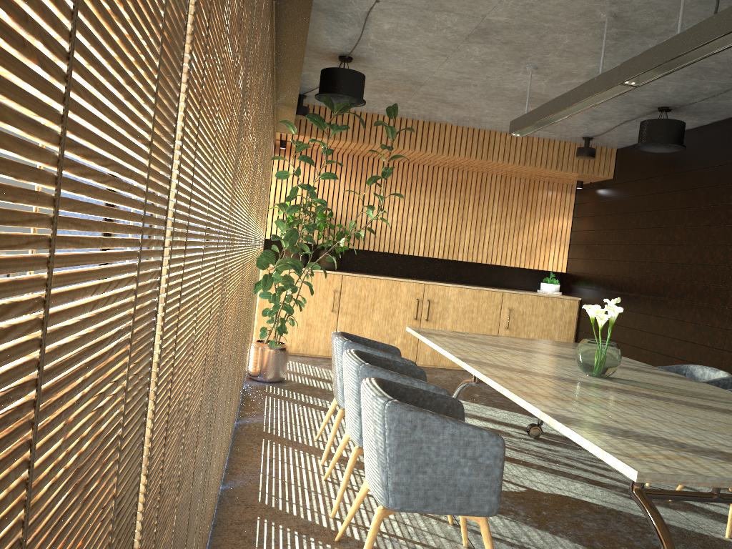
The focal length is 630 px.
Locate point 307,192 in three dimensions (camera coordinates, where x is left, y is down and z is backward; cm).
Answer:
(64, -91, -701)

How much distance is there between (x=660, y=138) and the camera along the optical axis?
663 centimetres

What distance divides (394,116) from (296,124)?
1.86 m

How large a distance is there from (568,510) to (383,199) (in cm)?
394

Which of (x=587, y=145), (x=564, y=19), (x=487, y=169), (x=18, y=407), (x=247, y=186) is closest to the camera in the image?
(x=18, y=407)

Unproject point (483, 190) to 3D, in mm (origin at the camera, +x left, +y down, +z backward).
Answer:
(-1871, -1336, -10085)

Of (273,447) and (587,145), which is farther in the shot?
(587,145)

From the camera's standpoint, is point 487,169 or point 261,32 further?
point 487,169

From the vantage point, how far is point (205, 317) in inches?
72.2

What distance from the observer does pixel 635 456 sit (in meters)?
2.40

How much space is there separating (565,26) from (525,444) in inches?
142

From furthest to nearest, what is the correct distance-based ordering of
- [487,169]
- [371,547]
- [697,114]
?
1. [487,169]
2. [697,114]
3. [371,547]

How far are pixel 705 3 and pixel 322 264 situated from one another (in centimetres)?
610

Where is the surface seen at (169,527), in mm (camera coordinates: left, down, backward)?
(471, 608, -1522)

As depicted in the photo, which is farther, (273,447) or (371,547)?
(273,447)

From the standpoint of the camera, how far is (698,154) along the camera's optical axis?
734 cm

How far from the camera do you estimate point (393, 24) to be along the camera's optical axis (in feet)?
17.3

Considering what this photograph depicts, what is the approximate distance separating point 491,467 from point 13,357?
2.70 metres

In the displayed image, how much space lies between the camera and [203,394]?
80.3 inches

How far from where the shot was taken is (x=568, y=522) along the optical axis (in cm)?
410

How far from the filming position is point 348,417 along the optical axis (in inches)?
156

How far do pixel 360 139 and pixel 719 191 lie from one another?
4.39 m

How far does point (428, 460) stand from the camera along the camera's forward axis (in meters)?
2.88
